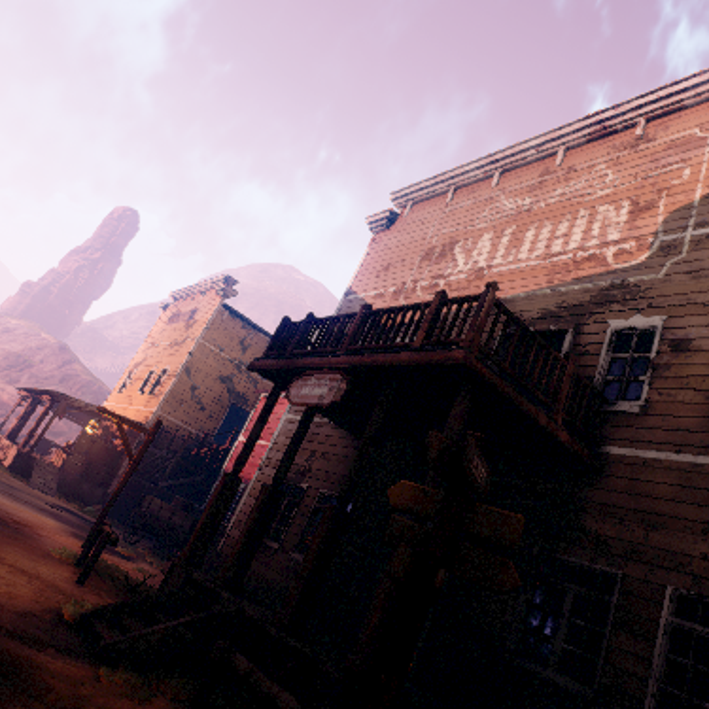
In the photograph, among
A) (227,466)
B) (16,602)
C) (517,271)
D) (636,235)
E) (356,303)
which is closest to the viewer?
(16,602)

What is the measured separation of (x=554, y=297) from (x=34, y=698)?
9.92 m

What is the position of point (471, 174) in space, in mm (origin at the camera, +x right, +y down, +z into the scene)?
(3287, -5075, 16283)

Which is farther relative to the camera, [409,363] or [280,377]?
[280,377]

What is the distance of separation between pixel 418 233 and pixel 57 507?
15.9 meters

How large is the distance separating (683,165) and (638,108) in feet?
7.44

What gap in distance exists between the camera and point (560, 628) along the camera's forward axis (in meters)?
8.50

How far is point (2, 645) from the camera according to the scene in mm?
6336

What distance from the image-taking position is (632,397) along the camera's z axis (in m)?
11.4

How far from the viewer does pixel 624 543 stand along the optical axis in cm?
835

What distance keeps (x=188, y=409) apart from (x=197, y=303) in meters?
6.99

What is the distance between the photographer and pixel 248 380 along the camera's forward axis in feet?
106

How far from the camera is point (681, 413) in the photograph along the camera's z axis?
8600mm

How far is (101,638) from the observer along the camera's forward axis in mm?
7806

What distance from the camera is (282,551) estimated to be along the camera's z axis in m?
14.1

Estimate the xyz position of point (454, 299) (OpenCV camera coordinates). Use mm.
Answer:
(1443, -835, 8535)

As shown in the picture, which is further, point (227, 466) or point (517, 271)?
point (227, 466)

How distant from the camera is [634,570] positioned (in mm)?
8081

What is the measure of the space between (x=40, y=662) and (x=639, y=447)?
25.6 feet

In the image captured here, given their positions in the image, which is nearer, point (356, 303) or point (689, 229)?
point (689, 229)

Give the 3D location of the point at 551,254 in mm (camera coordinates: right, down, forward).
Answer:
(4147, -2175, 12440)

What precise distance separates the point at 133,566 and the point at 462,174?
13.7 m

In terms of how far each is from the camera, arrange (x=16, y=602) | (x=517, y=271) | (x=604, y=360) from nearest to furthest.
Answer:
(x=16, y=602), (x=604, y=360), (x=517, y=271)
